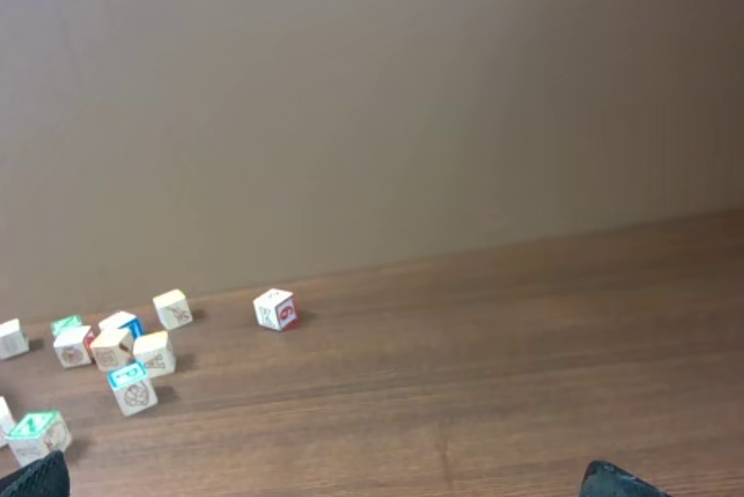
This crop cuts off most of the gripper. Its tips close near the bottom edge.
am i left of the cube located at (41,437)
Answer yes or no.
No.
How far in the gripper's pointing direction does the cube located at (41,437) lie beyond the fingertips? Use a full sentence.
Depth-wise, along the approach, the cube located at (41,437) lies in front of the fingers by 24.1 cm.
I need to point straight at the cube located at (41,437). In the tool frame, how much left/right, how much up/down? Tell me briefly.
Move 21.4 cm to the left and 19.2 cm down.
